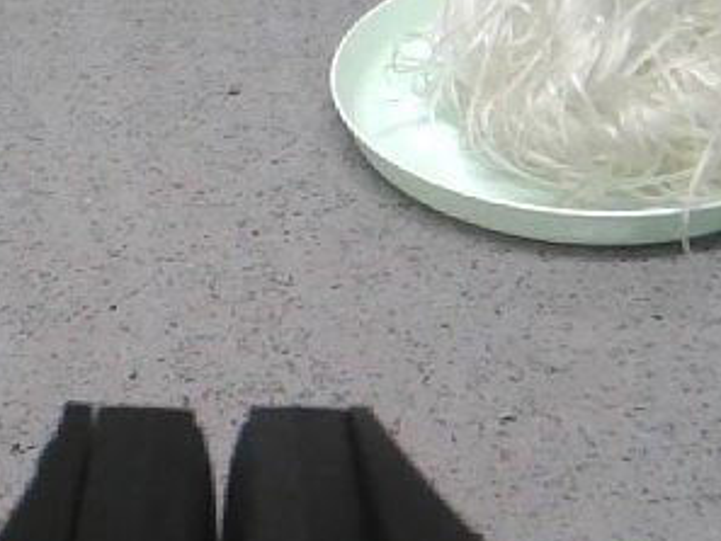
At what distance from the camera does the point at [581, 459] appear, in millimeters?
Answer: 325 millimeters.
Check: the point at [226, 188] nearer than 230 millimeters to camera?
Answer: No.
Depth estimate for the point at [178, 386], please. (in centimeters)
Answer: 35.0 centimeters.
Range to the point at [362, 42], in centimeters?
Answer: 47.4 centimeters.
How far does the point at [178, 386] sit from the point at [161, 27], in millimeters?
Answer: 236 millimeters.
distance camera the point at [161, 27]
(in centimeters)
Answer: 53.2 centimeters.
